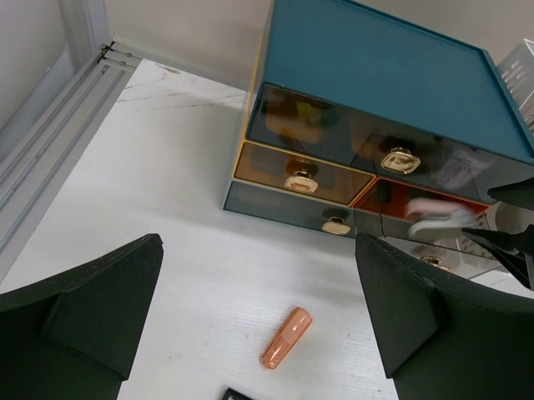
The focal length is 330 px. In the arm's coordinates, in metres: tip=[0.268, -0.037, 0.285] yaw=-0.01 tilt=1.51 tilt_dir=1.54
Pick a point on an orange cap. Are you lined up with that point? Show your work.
Orange cap: at (299, 320)
Spot straight below the gripper: (196, 355)
Offset right in the image ≈ 0.122 m
Offset up in the image ≈ 0.044 m
Image right, in the arm's axes = (cos(yaw), sin(yaw)) = (cos(-0.01), sin(-0.01)) = (1.000, -0.010)
Image up, in the arm's axes = (-sin(yaw), cos(yaw)) = (0.010, 1.000)
Move = offset right * image right + offset up * image up = 0.122 * (1.000, -0.010) + 0.044 * (0.010, 1.000) = (0.122, 0.043) m
Goal = tip + move = (0.268, -0.037) + (0.122, 0.043) = (0.390, 0.006) m
Distance to move = sqrt(0.122^2 + 0.043^2) = 0.129 m
Lined up (within 0.02 m)? 0.129 >= 0.02, so no
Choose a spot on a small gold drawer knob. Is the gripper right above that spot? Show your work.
Small gold drawer knob: at (399, 160)
Spot straight below the gripper: (196, 355)
Offset right in the image ≈ 0.174 m
Offset up in the image ≈ 0.165 m
Image right, in the arm's axes = (cos(yaw), sin(yaw)) = (cos(-0.01), sin(-0.01)) = (1.000, -0.010)
Image up, in the arm's axes = (-sin(yaw), cos(yaw)) = (0.010, 1.000)
Move = offset right * image right + offset up * image up = 0.174 * (1.000, -0.010) + 0.165 * (0.010, 1.000) = (0.176, 0.163) m
Goal = tip + move = (0.268, -0.037) + (0.176, 0.163) = (0.444, 0.126) m
Distance to move = sqrt(0.176^2 + 0.163^2) = 0.240 m
Lined up (within 0.02 m)? 0.240 >= 0.02, so no
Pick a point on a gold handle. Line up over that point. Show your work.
Gold handle: at (301, 182)
Spot straight below the gripper: (196, 355)
Offset right in the image ≈ 0.090 m
Offset up in the image ≈ 0.172 m
Image right, in the arm's axes = (cos(yaw), sin(yaw)) = (cos(-0.01), sin(-0.01)) = (1.000, -0.010)
Image up, in the arm's axes = (-sin(yaw), cos(yaw)) = (0.010, 1.000)
Move = offset right * image right + offset up * image up = 0.090 * (1.000, -0.010) + 0.172 * (0.010, 1.000) = (0.092, 0.171) m
Goal = tip + move = (0.268, -0.037) + (0.092, 0.171) = (0.360, 0.134) m
Distance to move = sqrt(0.092^2 + 0.171^2) = 0.194 m
Lined up before moving (within 0.02 m)? 0.194 >= 0.02, so no
